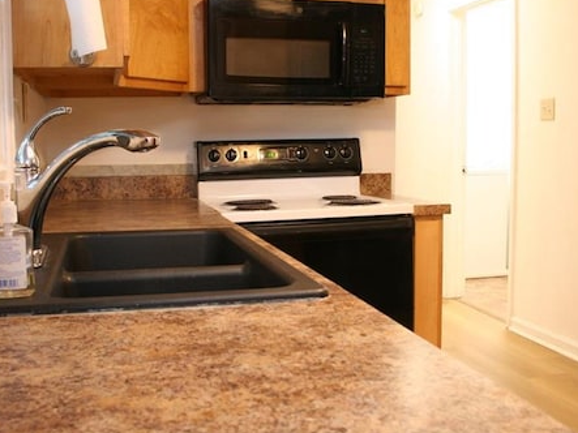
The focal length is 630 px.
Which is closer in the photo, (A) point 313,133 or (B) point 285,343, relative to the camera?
(B) point 285,343

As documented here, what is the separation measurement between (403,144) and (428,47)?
656 mm

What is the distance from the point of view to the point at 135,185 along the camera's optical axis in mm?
2707

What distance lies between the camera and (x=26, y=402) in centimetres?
52

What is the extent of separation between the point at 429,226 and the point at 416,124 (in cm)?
187

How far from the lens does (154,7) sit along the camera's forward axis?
225 cm

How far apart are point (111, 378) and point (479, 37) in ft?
15.7

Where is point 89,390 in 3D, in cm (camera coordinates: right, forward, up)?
(-17, 54, -15)

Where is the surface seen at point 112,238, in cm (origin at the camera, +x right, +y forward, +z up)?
(-42, 149, -5)

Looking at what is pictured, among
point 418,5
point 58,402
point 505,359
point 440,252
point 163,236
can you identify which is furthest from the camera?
point 418,5

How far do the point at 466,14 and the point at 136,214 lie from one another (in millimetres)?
3007

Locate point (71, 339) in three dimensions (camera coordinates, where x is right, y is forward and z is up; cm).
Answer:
(-24, 69, -13)

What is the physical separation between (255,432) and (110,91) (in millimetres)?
2275

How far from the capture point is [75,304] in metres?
0.82

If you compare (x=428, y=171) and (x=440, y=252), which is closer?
(x=440, y=252)

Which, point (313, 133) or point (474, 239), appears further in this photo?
point (474, 239)

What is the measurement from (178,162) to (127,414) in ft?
7.62

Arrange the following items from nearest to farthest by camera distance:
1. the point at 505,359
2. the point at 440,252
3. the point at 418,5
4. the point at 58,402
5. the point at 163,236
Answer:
the point at 58,402 → the point at 163,236 → the point at 440,252 → the point at 505,359 → the point at 418,5

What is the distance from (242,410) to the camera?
50 centimetres

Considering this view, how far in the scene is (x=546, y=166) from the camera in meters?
3.28

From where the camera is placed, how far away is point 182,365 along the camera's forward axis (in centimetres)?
60

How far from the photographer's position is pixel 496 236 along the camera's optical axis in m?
4.81

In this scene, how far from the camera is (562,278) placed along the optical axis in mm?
3193
